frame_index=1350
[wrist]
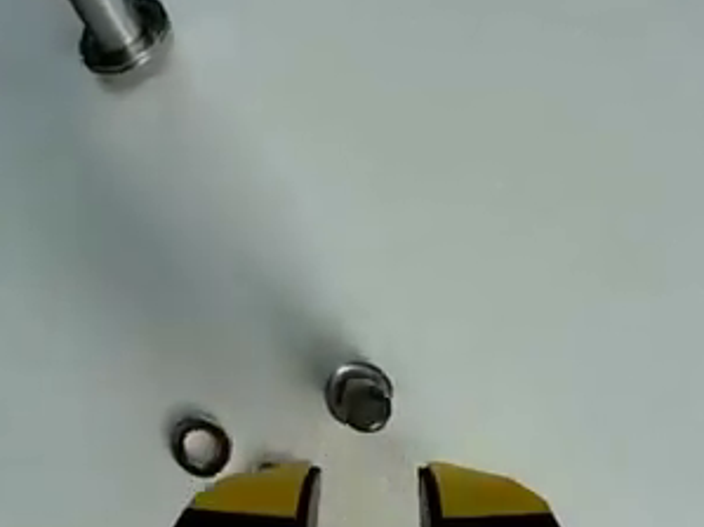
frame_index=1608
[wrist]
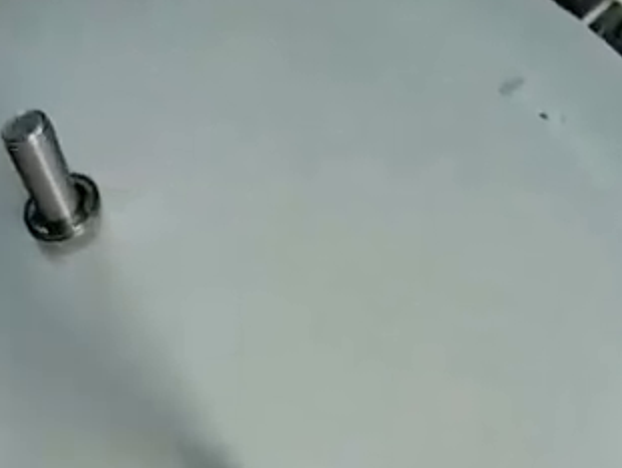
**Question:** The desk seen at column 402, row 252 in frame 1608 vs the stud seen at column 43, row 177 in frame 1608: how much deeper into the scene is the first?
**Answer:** 2.6 in.

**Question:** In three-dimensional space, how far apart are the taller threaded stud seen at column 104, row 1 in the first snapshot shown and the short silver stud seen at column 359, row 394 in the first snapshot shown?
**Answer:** 5.6 in.

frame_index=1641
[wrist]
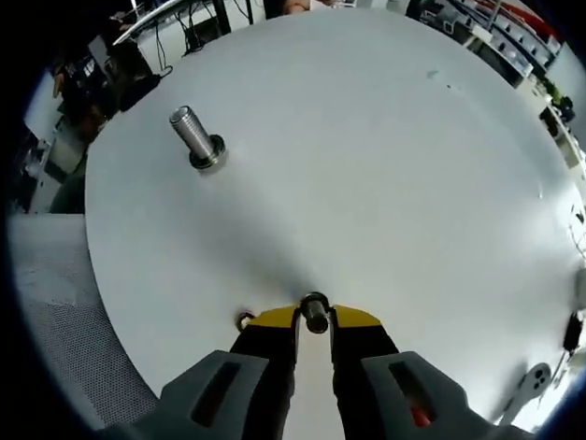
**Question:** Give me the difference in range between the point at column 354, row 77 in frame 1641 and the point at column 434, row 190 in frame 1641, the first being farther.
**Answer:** 2.0 in.

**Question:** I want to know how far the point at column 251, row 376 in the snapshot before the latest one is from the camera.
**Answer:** 5.9 in.

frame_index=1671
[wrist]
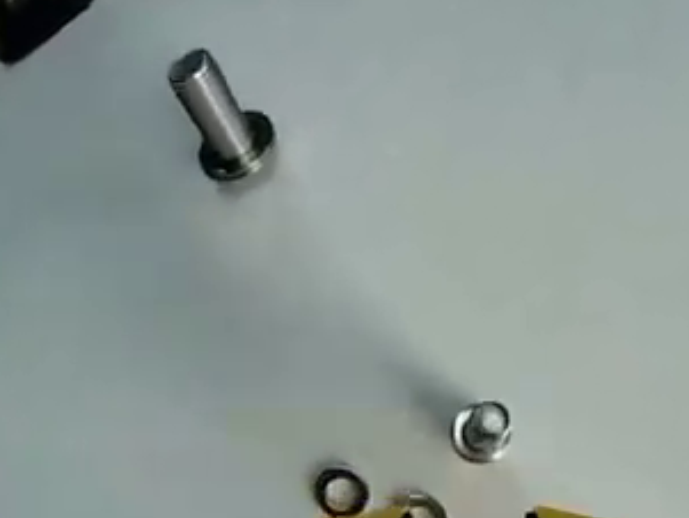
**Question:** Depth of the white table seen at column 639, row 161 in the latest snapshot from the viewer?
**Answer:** 7.0 in.

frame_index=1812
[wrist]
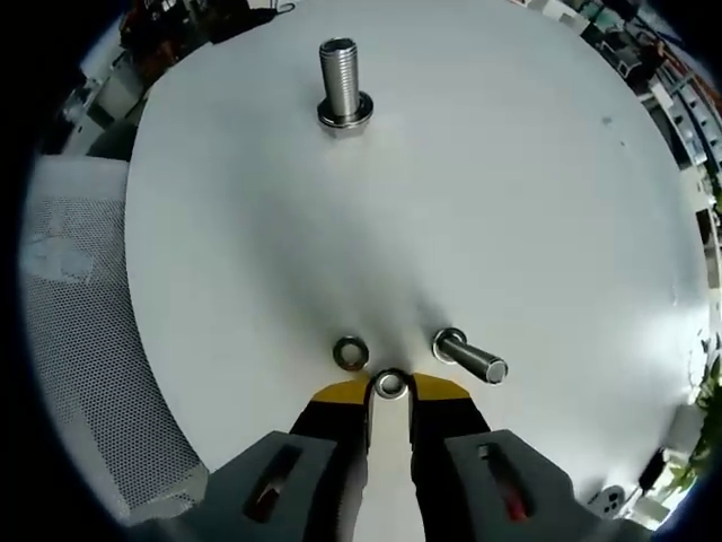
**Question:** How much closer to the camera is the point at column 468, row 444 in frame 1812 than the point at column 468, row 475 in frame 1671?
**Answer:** 3.7 in.

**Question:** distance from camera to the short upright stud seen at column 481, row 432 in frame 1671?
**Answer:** 5.7 in.

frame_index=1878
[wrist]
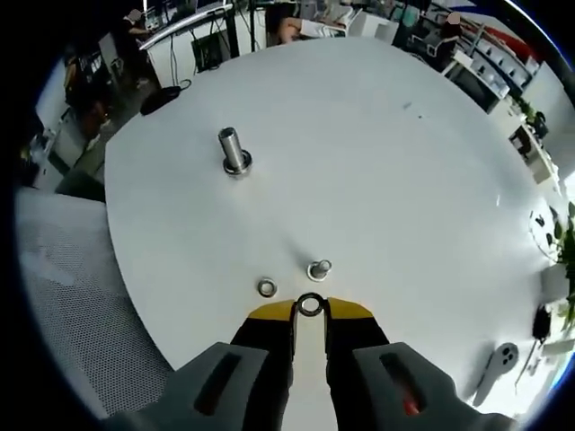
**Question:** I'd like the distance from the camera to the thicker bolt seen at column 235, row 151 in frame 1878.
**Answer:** 7.1 in.

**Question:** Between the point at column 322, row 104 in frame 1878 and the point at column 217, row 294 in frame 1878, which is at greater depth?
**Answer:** The point at column 322, row 104 in frame 1878.

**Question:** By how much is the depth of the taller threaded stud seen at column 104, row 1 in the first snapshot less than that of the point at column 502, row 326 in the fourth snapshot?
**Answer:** 1.4 in.

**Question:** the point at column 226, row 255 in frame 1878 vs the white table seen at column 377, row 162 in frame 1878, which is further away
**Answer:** The white table seen at column 377, row 162 in frame 1878.

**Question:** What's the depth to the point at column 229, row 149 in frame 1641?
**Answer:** 6.6 in.

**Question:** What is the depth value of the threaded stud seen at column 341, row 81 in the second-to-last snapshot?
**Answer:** 3.6 in.

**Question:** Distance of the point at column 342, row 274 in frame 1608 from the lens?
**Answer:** 7.3 in.

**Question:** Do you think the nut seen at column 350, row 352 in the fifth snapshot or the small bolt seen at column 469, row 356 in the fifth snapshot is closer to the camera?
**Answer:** The small bolt.

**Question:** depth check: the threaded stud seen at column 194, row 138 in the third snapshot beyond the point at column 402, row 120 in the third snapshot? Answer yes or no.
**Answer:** No.

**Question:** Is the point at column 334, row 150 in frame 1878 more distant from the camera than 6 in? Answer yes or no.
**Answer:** Yes.

